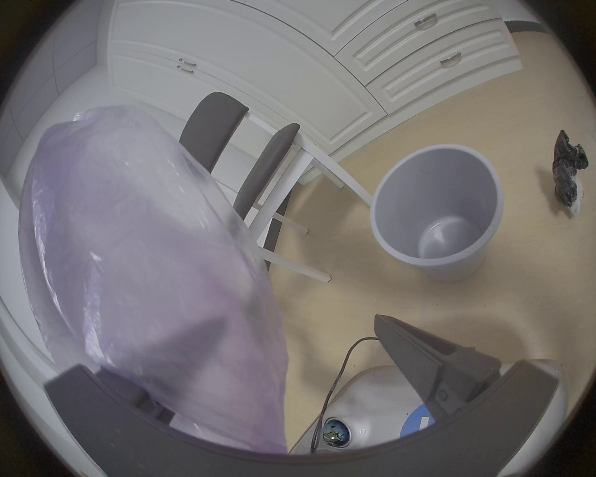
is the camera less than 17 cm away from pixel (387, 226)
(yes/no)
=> No.
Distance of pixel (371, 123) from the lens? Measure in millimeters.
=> 661 mm.
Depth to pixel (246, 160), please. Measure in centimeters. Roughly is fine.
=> 112 cm.
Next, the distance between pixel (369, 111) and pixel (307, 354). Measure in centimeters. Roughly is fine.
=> 112 cm.
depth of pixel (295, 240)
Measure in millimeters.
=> 1019 mm.
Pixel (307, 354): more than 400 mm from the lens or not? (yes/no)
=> Yes.
